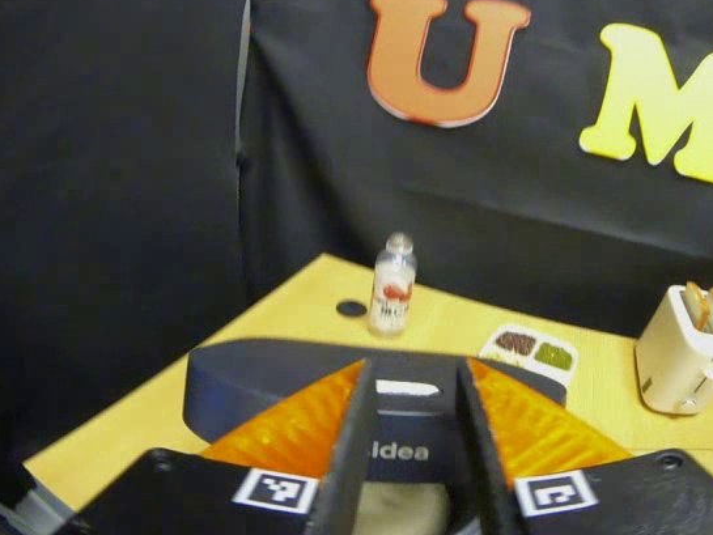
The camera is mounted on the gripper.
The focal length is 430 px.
Q: Give me the direct distance from the two-part sauce dish at column 534, row 351 to the white toaster at column 683, row 353.
(a) 0.242 m
(b) 0.609 m
(c) 0.384 m
(d) 0.966 m
A: (a) 0.242 m
Q: distance from camera to the wooden table at column 605, row 386?
(a) 0.895 m
(b) 0.547 m
A: (b) 0.547 m
Q: i need the depth for the two-part sauce dish at column 534, row 351
(a) 0.620 m
(b) 0.284 m
(c) 0.420 m
(d) 0.192 m
A: (a) 0.620 m
Q: What's the distance to the bottle at column 390, row 284 from the camera position?
(a) 0.598 m
(b) 0.376 m
(c) 0.236 m
(d) 0.149 m
A: (a) 0.598 m
Q: From the camera, how far is the white toaster at column 683, row 353?
(a) 0.428 m
(b) 0.219 m
A: (a) 0.428 m
Q: What's the length of the vector from the bottle at column 390, row 284 to the spot at column 135, row 249?
(a) 0.564 m
(b) 1.036 m
A: (a) 0.564 m
Q: the camera and the spot at column 331, row 51 less than 2 m apart?
(a) No
(b) Yes
A: (b) Yes
